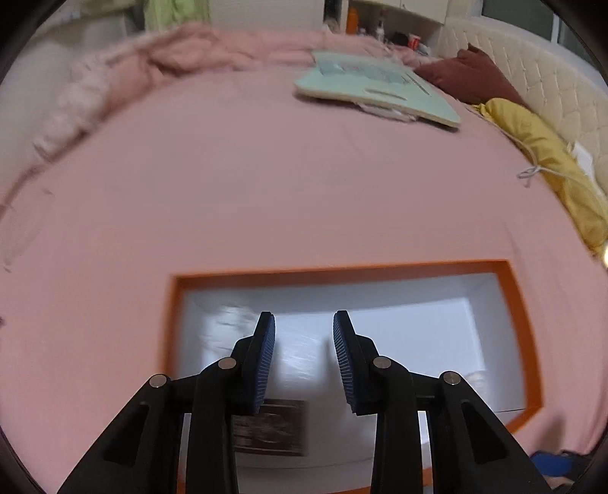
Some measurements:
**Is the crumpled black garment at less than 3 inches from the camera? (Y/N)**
Not in frame

